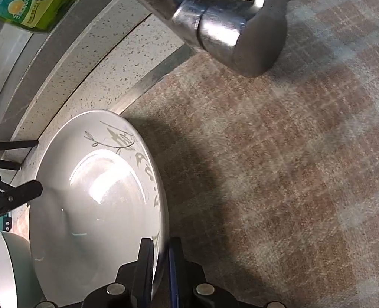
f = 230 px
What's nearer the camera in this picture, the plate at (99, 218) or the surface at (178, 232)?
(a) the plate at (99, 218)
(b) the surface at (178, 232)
b

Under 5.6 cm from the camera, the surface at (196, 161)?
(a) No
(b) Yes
a

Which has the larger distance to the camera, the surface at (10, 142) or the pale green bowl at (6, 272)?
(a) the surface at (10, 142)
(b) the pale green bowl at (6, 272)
a

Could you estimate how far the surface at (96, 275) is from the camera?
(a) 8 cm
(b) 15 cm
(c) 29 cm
b

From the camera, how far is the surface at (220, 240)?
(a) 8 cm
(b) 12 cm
b

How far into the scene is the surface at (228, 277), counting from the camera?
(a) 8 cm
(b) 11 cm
b

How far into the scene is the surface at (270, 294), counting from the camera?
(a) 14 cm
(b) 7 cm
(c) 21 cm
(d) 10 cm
d

